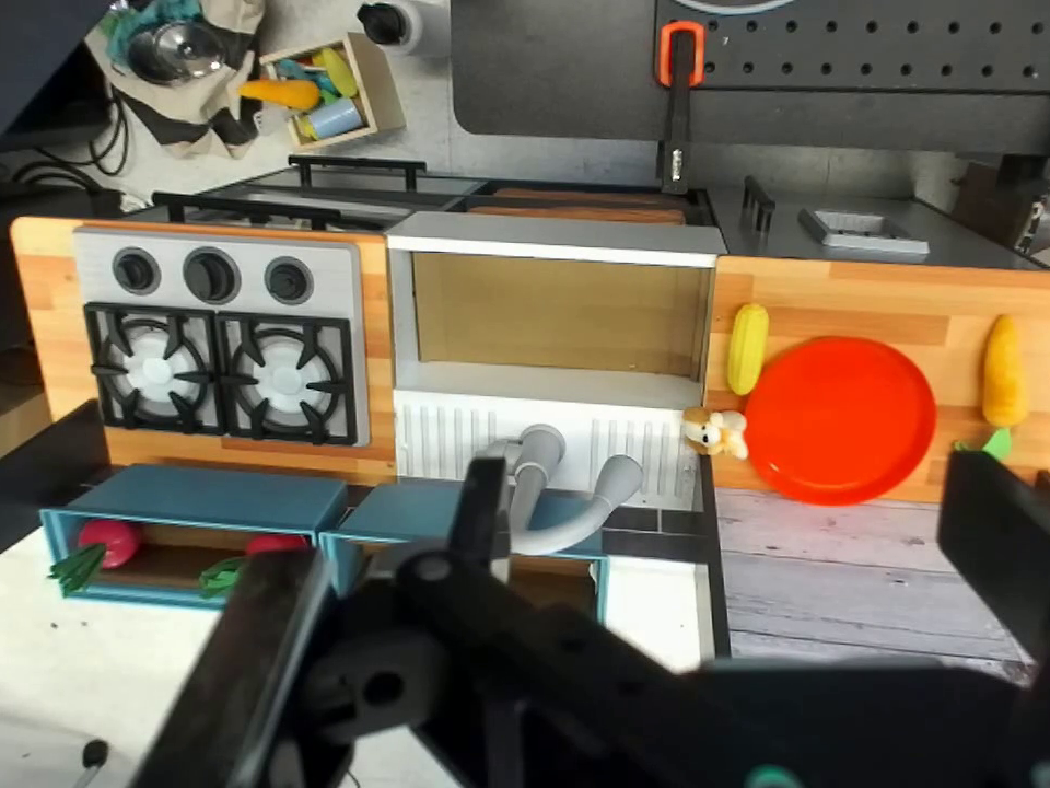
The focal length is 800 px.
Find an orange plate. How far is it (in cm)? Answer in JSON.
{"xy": [842, 412], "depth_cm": 78.9}
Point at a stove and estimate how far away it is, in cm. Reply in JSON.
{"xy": [225, 315], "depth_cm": 85.4}
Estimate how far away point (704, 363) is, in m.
0.838
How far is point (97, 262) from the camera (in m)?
0.849
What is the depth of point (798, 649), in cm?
59.8
